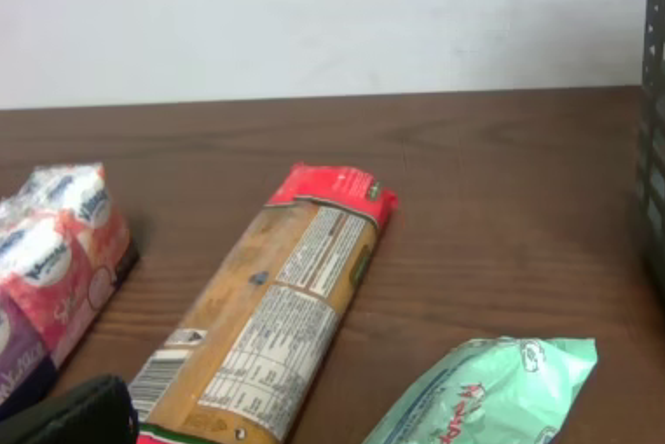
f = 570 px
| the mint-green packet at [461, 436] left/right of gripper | right |
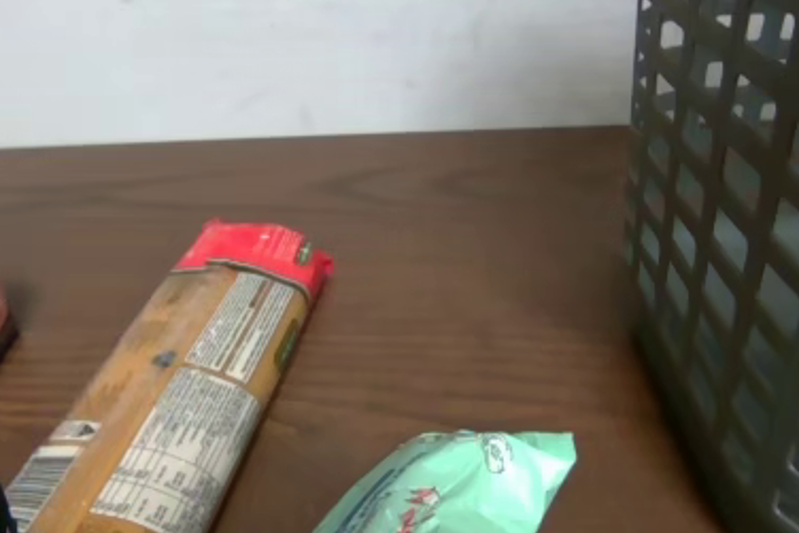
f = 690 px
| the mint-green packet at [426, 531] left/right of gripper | right |
